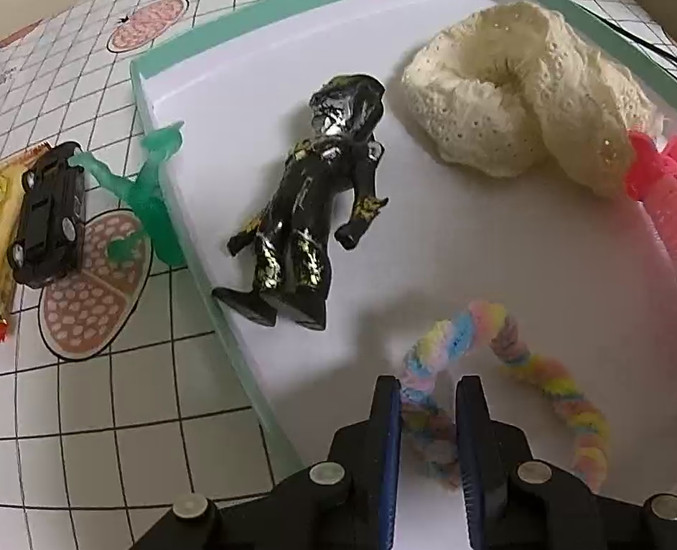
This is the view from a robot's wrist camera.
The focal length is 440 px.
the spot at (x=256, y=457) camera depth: 135 millimeters
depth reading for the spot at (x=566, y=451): 121 millimeters
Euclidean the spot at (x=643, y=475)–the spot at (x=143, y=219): 202 millimeters
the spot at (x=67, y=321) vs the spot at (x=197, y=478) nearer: the spot at (x=197, y=478)
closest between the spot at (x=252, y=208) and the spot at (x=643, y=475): the spot at (x=643, y=475)
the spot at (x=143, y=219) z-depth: 154 millimeters
